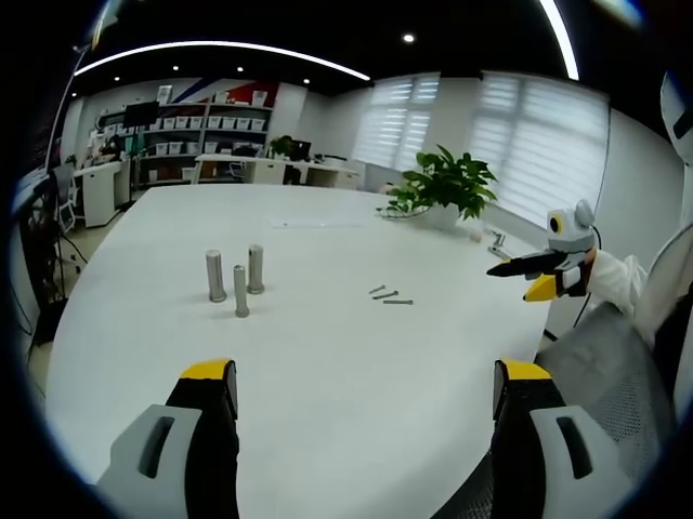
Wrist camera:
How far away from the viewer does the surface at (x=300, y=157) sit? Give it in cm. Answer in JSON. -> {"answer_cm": 329}
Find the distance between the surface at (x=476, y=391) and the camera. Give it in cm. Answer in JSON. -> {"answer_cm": 21}
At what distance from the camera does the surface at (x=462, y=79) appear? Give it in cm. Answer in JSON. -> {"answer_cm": 206}
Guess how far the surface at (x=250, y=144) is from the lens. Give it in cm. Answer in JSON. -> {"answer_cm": 396}
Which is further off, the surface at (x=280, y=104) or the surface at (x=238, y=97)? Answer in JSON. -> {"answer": "surface at (x=280, y=104)"}
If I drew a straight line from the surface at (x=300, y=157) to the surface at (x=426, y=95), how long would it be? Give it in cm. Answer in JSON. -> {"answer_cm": 217}
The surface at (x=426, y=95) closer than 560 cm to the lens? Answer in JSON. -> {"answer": true}
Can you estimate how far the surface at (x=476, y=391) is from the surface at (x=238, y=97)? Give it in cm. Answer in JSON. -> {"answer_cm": 555}
